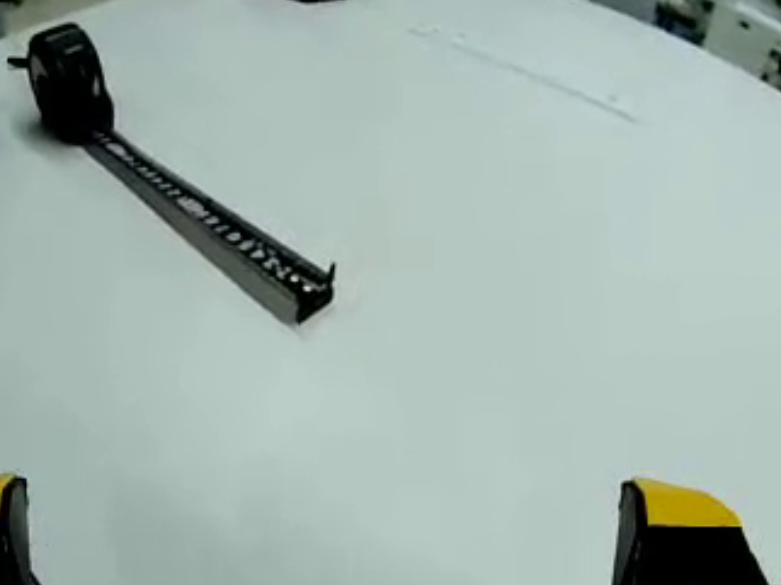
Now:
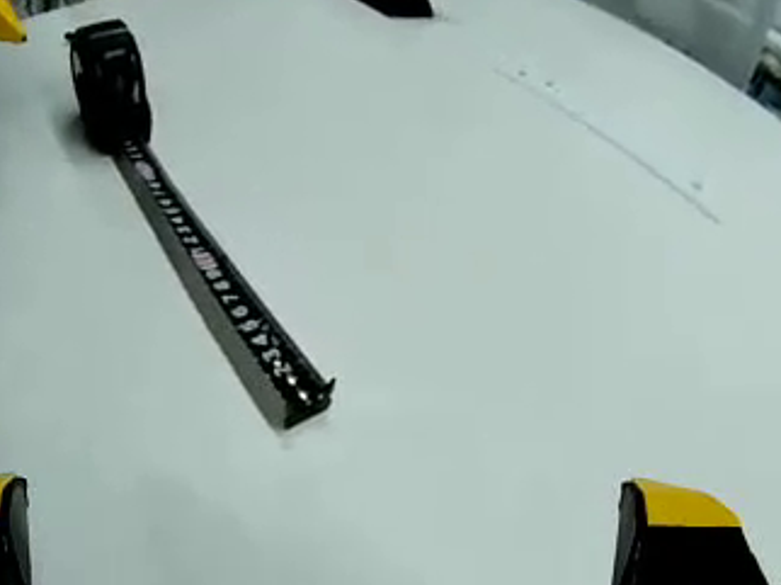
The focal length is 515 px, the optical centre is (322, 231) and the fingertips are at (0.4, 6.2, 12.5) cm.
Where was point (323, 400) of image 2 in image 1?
[326, 291]
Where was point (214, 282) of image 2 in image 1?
[205, 219]
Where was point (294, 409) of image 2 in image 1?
[302, 303]
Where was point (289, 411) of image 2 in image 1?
[299, 306]
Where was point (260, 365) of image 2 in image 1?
[263, 274]
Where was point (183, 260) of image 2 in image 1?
[170, 211]
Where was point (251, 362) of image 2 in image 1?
[252, 275]
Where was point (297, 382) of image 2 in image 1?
[299, 279]
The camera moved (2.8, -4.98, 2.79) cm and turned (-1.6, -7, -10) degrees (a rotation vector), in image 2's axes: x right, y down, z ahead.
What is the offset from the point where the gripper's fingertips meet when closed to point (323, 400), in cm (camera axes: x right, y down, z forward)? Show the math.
Same point in image 1: (326, 291)
Lens distortion: small
With the camera's turn undone = (326, 291) rotated by (1.6, 7, 10) degrees = (380, 282)
Shift in y = 282 − 400 = -118 px
Pixels from centre = 282 − 231 = 51 px
Depth = (focal length × move down − pixels from centre × move ahead) ÷ shift = (515 × (-4.98) − 51 × 2.79) ÷ (-118) = (-2564.7 − 142.29) ÷ (-118) = -2706.99 ÷ (-118) = 22.9 cm
Right of the camera ≈ 0.0 cm
Down from the camera ≈ 7.8 cm
Offset = (right, down, depth) − fingertips = (0.0, 7.8, 22.9) − (0.4, 6.2, 12.5) = (-0.4, 1.6, 10.4) cm
Between the fingers? no
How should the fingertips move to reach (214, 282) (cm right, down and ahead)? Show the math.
Same point in image 1: (205, 219)
Lens distortion: small
With the camera's turn undone = (205, 219) rotated by (1.6, 7, 10) degrees = (274, 191)
Shift in y = 191 − 282 = -91 px
Pixels from centre = 191 − 231 = -40 px
Depth = (focal length × move down − pixels from centre × move ahead) ÷ shift = (515 × (-4.98) − (-40) × 2.79) ÷ (-91) = (-2564.7 − (-111.6)) ÷ (-91) = -2453.1 ÷ (-91) = 27.0 cm
Right of the camera = (x − centre x) × depth ÷ focal length = (214 − 322) × 27.0 ÷ 515 = -5.7 cm
Down from the camera = (y − centre y) × depth ÷ focal length = (282 − 231) × 27.0 ÷ 515 = 2.7 cm
Offset = (right, down, depth) − fingertips = (-5.7, 2.7, 27.0) − (0.4, 6.2, 12.5) = (-6.1, -3.5, 14.5) cm
Between the fingers? no
